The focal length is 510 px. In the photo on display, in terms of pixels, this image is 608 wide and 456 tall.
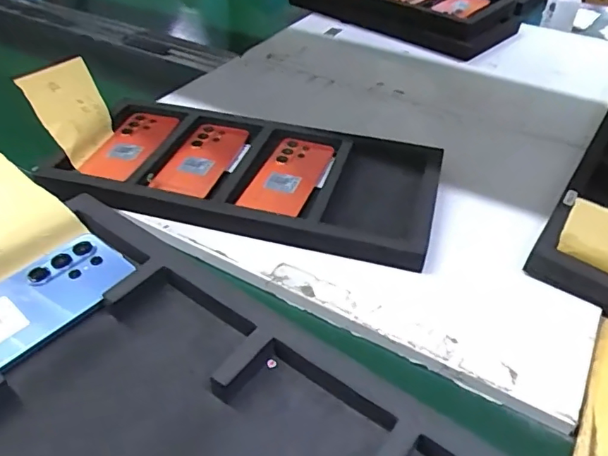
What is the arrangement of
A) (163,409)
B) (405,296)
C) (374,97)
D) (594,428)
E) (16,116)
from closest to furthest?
(163,409)
(594,428)
(405,296)
(16,116)
(374,97)

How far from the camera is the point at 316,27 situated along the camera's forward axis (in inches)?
42.91

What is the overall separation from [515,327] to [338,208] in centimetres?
22.9

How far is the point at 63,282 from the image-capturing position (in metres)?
0.418

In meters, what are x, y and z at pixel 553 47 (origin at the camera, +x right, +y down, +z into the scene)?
(0.508, -0.367, 1.042)

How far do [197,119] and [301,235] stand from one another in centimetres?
29.2

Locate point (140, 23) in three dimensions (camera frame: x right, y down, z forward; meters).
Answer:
(-0.386, -0.480, 1.202)

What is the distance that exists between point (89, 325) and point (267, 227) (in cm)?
23.2

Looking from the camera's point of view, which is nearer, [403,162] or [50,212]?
[50,212]

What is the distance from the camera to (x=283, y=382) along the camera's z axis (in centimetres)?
35.4

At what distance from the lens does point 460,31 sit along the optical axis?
3.453 feet

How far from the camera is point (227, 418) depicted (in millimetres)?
342

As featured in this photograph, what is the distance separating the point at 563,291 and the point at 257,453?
373 mm

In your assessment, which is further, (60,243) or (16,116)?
(16,116)

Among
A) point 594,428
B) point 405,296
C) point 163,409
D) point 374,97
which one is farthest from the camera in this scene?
point 374,97

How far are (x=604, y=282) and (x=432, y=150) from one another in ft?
0.868

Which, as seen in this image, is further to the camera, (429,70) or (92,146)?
(429,70)

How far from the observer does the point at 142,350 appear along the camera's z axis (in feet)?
1.258

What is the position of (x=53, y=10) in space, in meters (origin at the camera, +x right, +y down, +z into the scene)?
(-0.651, -0.564, 1.331)

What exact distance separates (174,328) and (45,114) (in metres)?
0.432

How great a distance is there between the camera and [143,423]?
0.341m

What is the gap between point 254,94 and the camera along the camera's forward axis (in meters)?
0.940

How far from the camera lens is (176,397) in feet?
1.164
